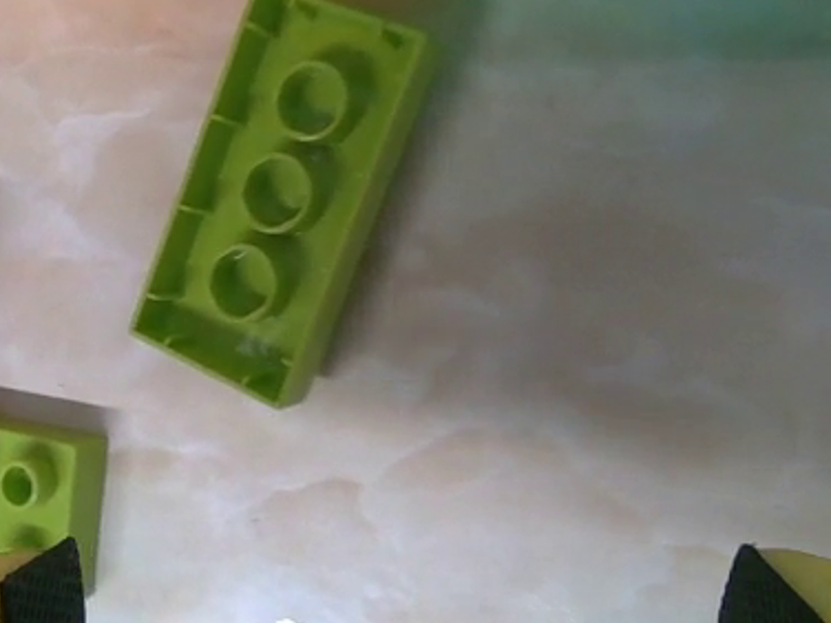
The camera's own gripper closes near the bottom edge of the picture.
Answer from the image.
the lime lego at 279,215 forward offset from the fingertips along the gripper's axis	2.6 inches
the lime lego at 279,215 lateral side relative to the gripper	Left
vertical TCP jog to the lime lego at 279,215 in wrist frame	Up 0.7 inches
